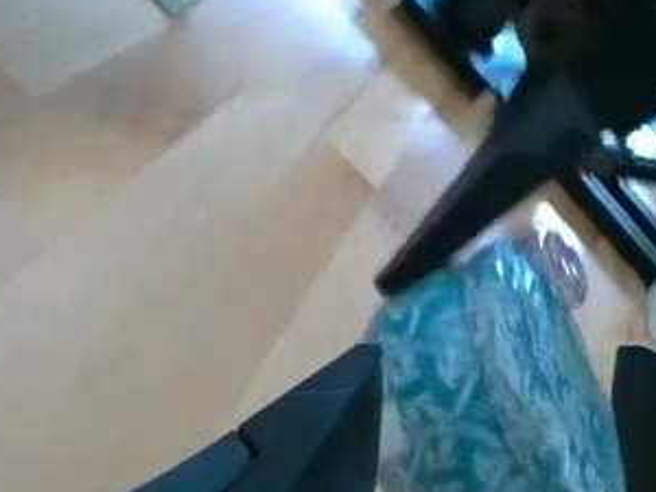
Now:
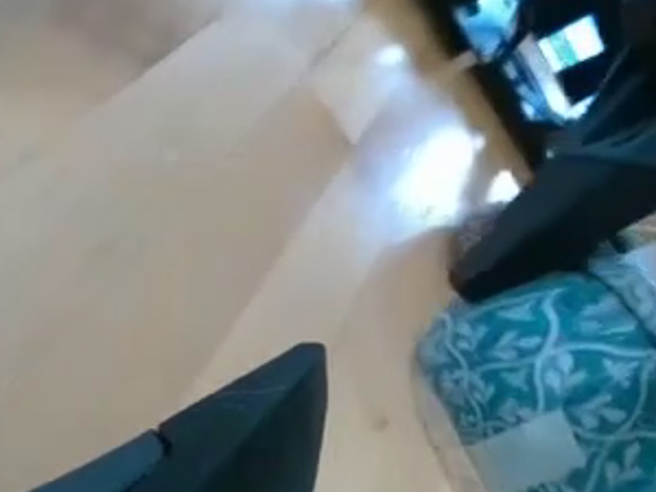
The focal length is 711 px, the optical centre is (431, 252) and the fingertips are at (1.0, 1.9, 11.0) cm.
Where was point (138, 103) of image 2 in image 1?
[168, 173]
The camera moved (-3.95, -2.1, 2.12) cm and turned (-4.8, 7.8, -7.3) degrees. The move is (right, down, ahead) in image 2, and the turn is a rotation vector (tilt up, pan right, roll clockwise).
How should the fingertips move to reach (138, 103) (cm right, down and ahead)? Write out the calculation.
Same point in image 1: (168, 173)
Lens distortion: small
Corrected for the turn = (168, 173) rotated by (4.8, -7.8, 7.3) degrees = (64, 63)
Disparity in x = 64 − 138 = -74 px
Pixels from centre = 64 − 431 = -367 px
Depth = (focal length × move right − pixels from centre × move ahead) ÷ disparity = (711 × (-3.95) − (-367) × 2.12) ÷ (-74) = (-2808.45 − (-778.04)) ÷ (-74) = -2030.41 ÷ (-74) = 27.4 cm
Right of the camera = (x − centre x) × depth ÷ focal length = (138 − 431) × 27.4 ÷ 711 = -11.3 cm
Down from the camera = (y − centre y) × depth ÷ focal length = (103 − 252) × 27.4 ÷ 711 = -5.7 cm
From the fingertips = (right, down, depth) − fingertips = (-11.3, -5.7, 27.4) − (1.0, 1.9, 11.0) = (-12.3, -7.6, 16.4) cm
Would closing now pinch that exact spot? no
